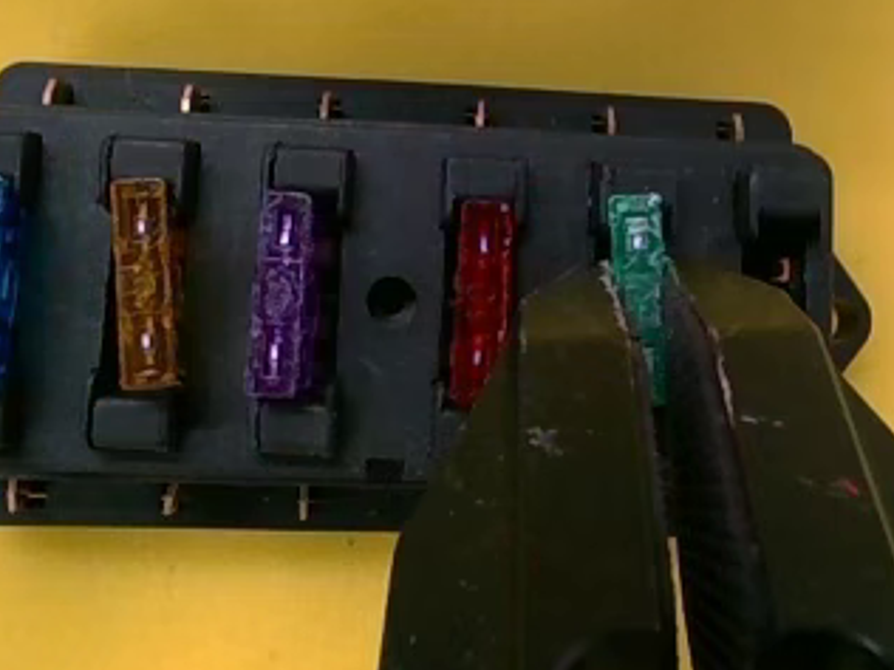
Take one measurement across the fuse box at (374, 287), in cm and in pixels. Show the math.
Physical size ≈ 4.9 cm
Edges: (372, 528), (377, 84)
Size in the image = √((377 − 372)² + (528 − 84)²) = 444 px
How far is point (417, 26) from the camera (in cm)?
14.3
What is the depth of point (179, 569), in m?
0.130
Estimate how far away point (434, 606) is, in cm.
6.0
